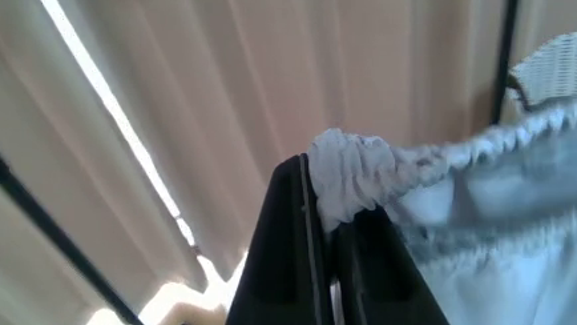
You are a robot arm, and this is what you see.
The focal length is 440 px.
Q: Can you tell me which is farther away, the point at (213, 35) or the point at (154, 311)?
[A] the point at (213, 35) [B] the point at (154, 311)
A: B
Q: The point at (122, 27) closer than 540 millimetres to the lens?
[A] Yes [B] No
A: B
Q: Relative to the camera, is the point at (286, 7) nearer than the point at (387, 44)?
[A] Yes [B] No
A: A
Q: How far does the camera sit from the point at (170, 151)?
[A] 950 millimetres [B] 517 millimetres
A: A
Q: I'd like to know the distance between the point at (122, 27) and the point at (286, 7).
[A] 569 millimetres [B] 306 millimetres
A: B
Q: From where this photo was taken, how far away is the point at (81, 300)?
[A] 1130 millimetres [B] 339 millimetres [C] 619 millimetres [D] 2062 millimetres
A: A
